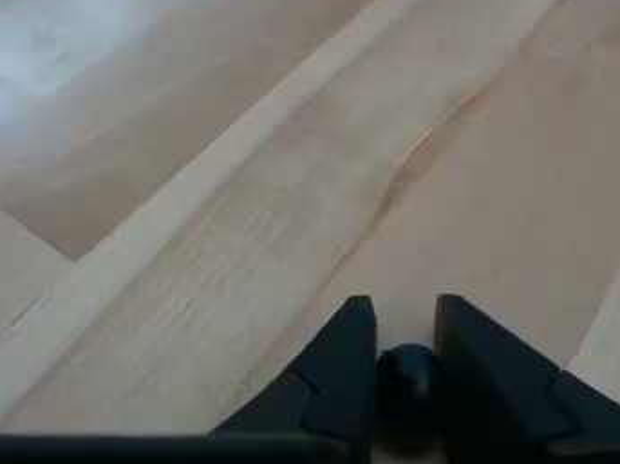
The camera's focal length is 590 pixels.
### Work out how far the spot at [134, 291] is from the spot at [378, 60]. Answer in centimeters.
9.0 cm

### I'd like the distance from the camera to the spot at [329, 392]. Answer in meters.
0.070 m

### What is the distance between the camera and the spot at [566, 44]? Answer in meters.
0.161 m

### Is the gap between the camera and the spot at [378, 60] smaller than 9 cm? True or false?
false

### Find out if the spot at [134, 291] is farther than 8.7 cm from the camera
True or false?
true

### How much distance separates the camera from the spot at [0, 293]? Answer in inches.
4.9 in

